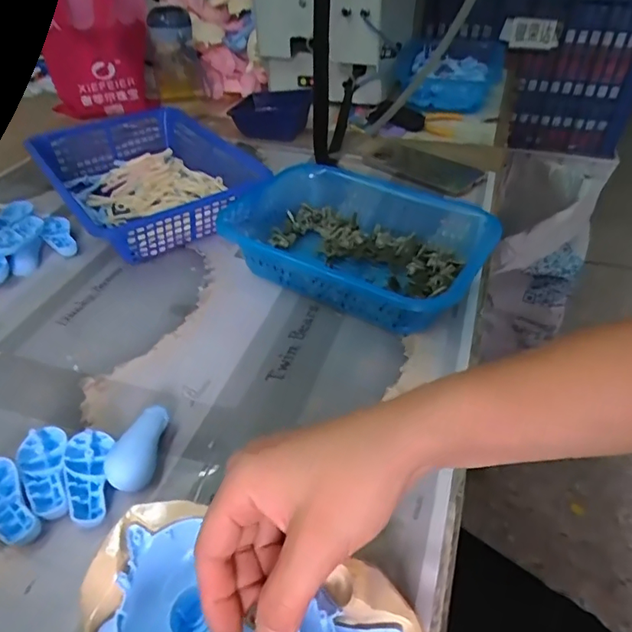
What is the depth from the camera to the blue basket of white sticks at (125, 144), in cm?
64.5
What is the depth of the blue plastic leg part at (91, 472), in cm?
35.7
